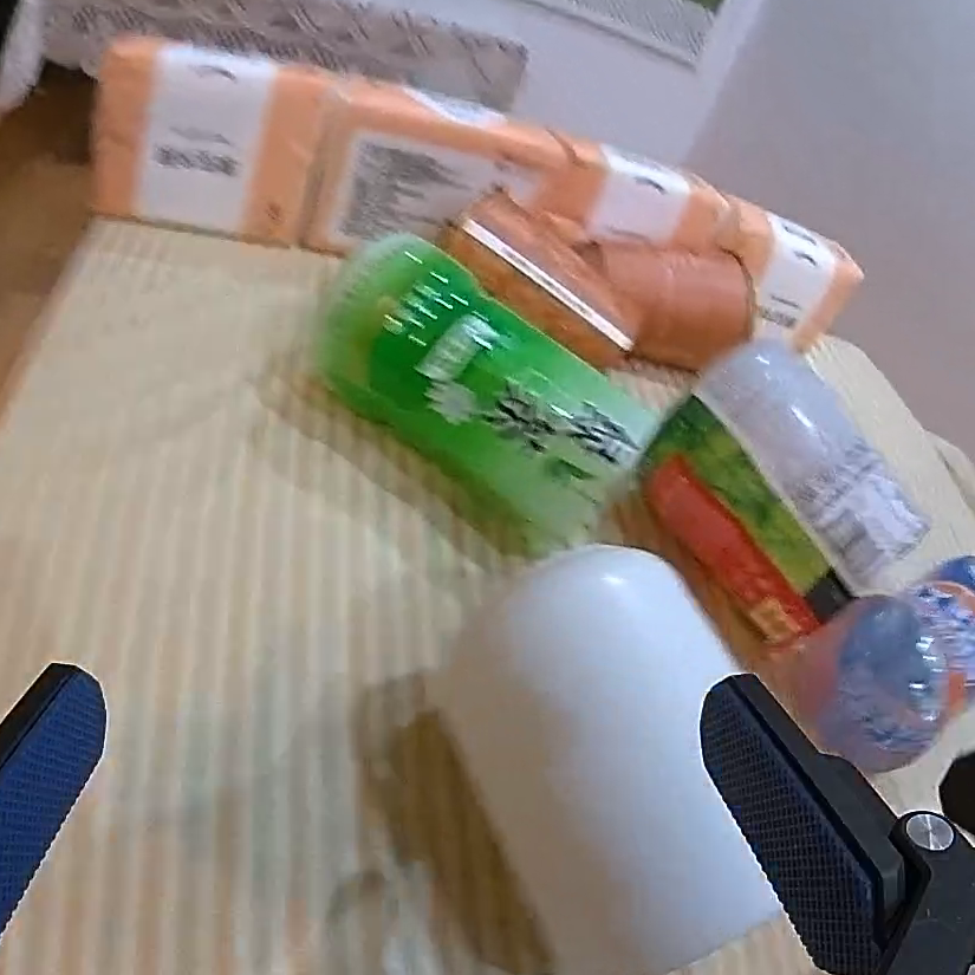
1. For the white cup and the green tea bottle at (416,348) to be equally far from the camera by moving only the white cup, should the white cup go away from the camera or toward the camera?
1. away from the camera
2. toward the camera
1
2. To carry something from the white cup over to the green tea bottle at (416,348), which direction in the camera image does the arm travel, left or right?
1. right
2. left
2
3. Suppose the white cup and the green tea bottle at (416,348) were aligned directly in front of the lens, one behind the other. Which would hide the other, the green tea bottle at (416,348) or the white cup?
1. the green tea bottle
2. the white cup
2
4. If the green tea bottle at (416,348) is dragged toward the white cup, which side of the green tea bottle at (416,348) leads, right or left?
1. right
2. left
1
